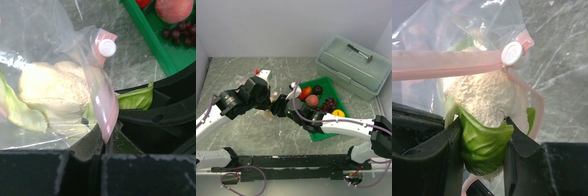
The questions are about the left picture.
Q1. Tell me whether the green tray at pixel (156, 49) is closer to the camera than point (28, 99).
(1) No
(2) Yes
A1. (1) No

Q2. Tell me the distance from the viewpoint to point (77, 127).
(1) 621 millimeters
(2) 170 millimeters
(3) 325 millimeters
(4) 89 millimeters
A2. (2) 170 millimeters

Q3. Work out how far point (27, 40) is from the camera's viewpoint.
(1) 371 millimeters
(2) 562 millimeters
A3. (1) 371 millimeters

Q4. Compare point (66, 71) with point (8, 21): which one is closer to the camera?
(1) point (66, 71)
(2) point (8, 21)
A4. (1) point (66, 71)

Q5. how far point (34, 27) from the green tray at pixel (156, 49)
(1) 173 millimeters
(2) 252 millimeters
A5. (2) 252 millimeters

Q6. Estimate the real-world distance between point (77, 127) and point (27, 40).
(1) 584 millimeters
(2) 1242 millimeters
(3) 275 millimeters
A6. (3) 275 millimeters

